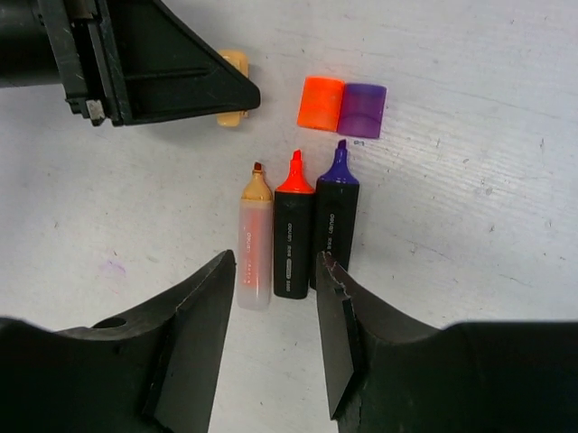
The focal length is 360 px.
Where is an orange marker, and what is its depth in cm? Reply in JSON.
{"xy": [256, 218], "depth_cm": 24.0}
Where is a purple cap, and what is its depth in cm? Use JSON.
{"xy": [364, 99], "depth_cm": 21.1}
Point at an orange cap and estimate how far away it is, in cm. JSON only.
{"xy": [320, 108], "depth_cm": 22.1}
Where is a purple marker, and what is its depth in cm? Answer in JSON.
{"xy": [338, 187], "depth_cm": 21.9}
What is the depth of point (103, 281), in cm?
30.3
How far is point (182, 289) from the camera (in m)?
0.102
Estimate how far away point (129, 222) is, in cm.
28.8
